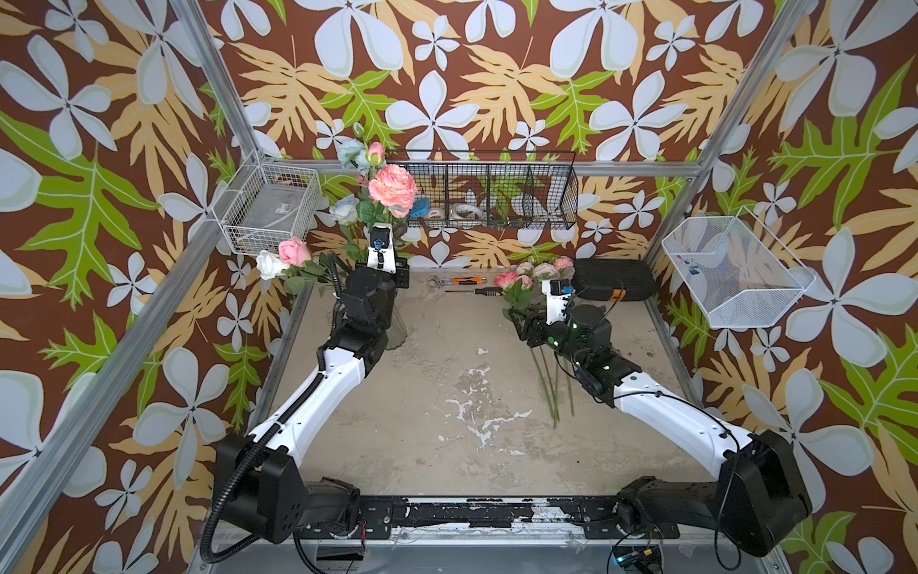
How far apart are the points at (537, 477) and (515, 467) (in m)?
0.05
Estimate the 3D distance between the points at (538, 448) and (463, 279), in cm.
58.4
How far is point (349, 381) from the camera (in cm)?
53.9
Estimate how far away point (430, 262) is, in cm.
124.1
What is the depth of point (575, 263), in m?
1.17
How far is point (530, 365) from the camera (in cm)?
100.4
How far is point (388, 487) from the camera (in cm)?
80.4
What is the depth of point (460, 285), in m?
1.21
